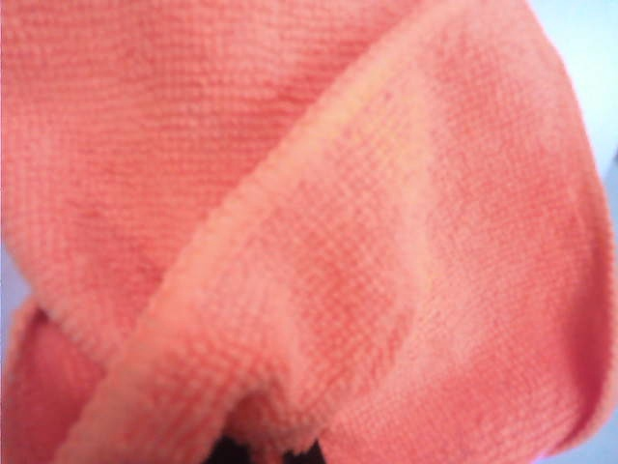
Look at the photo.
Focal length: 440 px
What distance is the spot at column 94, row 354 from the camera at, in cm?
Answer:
Around 7.0 cm.
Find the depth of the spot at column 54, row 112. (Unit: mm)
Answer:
The camera is 71 mm from the spot at column 54, row 112.
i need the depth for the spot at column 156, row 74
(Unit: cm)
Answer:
I'd estimate 6.9 cm.
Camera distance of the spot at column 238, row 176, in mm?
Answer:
I'd estimate 72 mm.
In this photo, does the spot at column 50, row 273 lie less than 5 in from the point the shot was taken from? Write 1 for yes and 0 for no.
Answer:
1
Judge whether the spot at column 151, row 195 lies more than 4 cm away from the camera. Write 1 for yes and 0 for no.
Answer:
1
